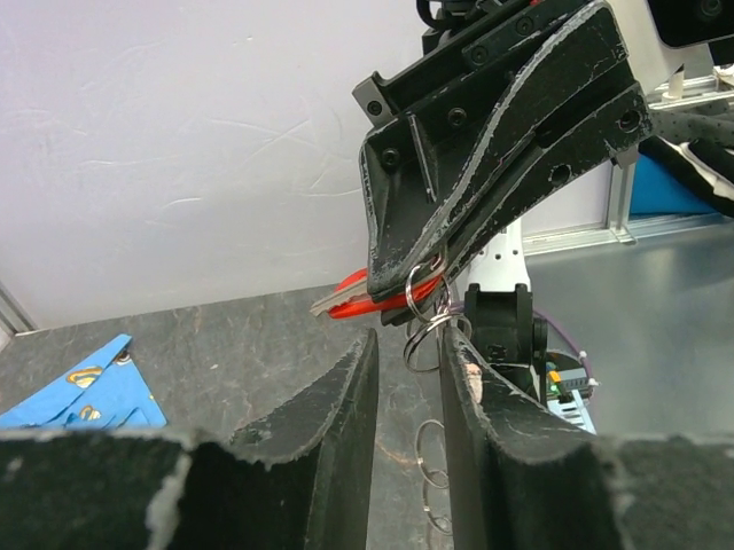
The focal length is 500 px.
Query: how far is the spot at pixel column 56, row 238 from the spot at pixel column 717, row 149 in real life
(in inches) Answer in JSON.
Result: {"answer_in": 40.1}
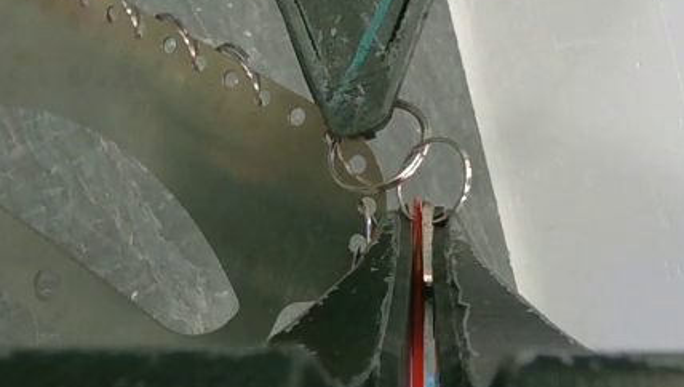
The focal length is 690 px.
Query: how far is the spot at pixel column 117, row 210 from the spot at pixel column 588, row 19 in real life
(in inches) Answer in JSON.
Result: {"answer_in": 21.3}
